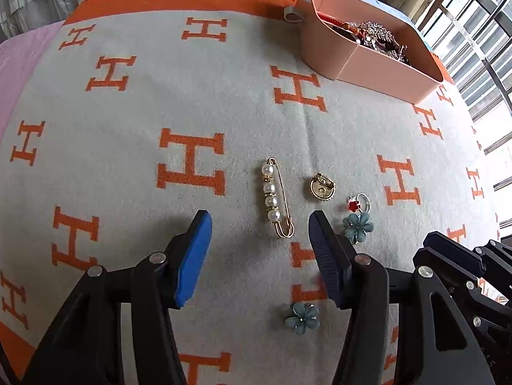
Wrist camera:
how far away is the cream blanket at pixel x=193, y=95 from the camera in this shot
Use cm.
16.7cm

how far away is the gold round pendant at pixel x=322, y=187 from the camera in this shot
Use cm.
15.2cm

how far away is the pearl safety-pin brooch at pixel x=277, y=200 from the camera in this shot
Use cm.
14.6cm

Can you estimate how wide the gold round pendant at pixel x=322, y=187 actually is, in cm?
2.1cm

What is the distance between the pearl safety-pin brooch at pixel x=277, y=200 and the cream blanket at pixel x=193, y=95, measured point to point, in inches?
4.0in

